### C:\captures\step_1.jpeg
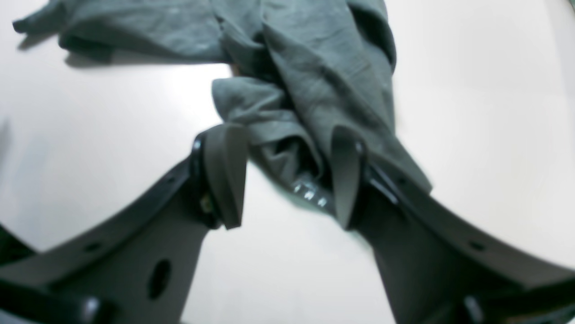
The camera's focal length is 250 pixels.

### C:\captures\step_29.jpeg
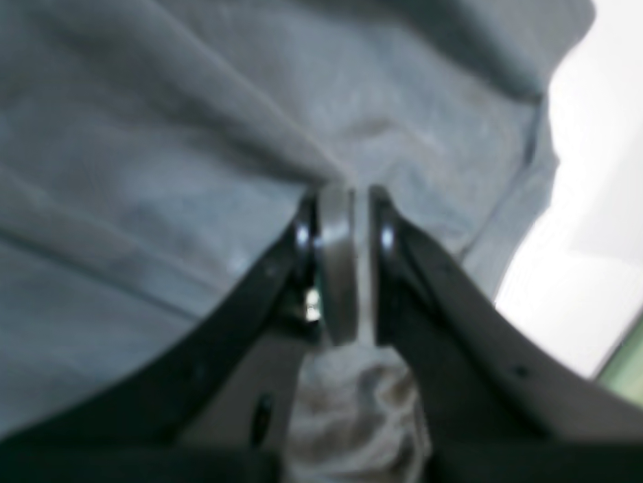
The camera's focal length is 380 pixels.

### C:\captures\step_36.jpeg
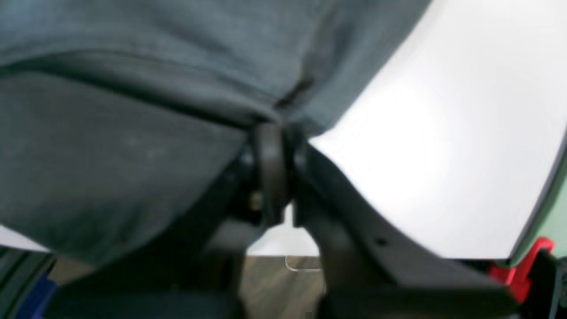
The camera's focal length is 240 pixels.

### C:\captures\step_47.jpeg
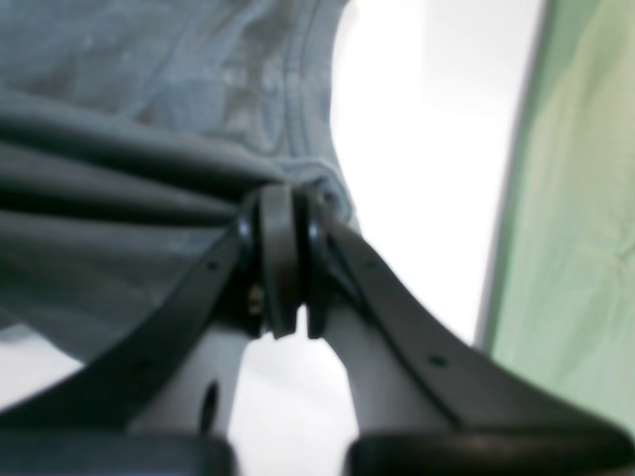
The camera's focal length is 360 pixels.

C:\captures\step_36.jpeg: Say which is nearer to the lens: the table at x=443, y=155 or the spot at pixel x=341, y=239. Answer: spot at pixel x=341, y=239
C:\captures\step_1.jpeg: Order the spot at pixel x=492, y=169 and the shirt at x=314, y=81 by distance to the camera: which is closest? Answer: shirt at x=314, y=81
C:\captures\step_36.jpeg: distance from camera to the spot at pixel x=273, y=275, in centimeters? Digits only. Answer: 108.4
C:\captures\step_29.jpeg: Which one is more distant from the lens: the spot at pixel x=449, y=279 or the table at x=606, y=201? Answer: table at x=606, y=201
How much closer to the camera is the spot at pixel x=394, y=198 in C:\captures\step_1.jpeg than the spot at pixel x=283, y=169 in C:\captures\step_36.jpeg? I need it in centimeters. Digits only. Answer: 2.5
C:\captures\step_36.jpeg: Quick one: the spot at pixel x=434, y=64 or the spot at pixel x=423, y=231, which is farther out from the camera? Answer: spot at pixel x=423, y=231
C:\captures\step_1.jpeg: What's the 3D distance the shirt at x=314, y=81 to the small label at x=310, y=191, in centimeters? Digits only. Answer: 9.4
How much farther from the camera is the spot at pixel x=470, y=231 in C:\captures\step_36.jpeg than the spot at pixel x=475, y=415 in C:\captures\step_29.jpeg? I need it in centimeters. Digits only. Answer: 10.6
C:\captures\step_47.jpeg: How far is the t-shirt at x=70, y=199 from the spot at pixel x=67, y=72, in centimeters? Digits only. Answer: 6.2
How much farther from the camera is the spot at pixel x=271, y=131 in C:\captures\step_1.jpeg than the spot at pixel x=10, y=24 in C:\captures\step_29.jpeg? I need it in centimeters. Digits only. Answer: 10.2
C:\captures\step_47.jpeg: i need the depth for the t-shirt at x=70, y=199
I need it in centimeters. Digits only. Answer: 15.2
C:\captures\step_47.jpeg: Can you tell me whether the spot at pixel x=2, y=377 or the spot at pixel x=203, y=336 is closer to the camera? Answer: spot at pixel x=203, y=336
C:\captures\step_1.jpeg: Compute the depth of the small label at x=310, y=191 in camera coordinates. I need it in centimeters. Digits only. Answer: 22.0
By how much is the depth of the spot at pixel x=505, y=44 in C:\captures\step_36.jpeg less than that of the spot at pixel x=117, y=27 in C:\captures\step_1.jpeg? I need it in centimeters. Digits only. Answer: 9.3
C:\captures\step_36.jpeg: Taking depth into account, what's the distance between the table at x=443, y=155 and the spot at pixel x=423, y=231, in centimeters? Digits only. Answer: 5.1
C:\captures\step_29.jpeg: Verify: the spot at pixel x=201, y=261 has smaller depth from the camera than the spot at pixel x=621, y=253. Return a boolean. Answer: True
